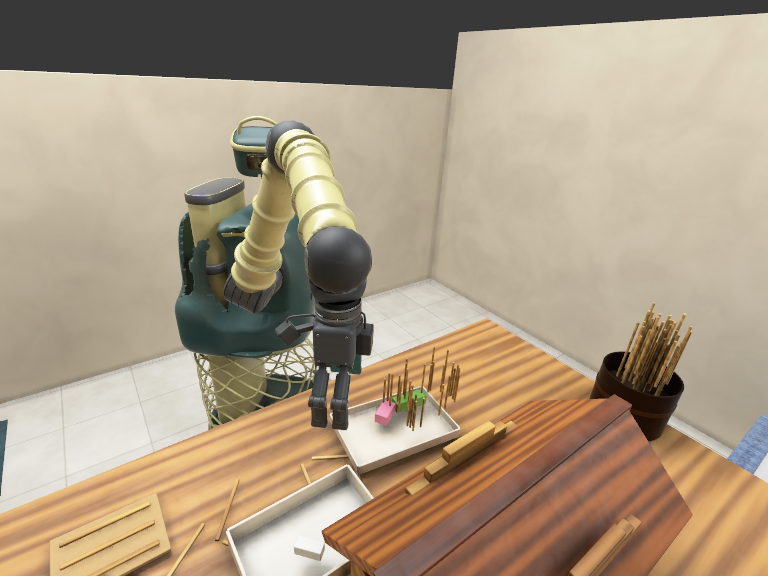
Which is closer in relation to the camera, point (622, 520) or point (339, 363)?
point (339, 363)

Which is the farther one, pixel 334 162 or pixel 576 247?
pixel 334 162

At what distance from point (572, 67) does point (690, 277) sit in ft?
4.14

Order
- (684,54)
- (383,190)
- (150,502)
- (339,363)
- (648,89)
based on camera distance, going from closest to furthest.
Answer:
(339,363), (150,502), (684,54), (648,89), (383,190)

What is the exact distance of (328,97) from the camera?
95.27 inches

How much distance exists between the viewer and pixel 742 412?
1.96m

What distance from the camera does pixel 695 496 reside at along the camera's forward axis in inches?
36.72

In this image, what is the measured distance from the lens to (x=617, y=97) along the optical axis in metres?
2.08

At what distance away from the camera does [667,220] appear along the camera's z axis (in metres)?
2.03

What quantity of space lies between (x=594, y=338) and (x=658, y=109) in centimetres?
127.6

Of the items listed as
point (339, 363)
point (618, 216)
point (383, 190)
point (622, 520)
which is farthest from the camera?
point (383, 190)

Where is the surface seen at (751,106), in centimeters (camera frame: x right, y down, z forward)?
(151.4, -74.8, 168.8)

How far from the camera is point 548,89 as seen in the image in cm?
236.3

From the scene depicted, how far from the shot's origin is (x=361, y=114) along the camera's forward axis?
2.59 meters

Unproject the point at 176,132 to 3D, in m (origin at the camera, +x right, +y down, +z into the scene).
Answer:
(-1.030, -0.772, 2.034)

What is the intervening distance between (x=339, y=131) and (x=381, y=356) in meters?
1.43

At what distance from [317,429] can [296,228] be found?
0.64 meters

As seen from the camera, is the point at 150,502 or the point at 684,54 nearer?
the point at 150,502

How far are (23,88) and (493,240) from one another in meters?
2.63

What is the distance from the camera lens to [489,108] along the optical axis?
2716 millimetres

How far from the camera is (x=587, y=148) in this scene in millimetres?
2262

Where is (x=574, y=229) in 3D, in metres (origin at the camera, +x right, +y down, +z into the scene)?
(1.130, -0.347, 2.432)

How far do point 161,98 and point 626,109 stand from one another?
89.70 inches
